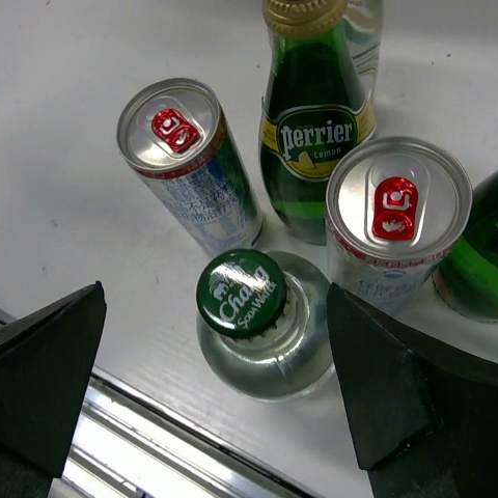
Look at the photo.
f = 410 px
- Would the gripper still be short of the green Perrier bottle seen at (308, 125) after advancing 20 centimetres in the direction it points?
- No.
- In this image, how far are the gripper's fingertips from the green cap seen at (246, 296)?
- About 1.4 inches from the green cap seen at (246, 296).
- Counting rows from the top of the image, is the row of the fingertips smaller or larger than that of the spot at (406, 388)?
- The row number is smaller for the fingertips.
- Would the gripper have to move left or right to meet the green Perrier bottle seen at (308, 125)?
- My answer: right.
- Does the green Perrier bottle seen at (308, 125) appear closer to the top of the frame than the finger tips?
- Yes.
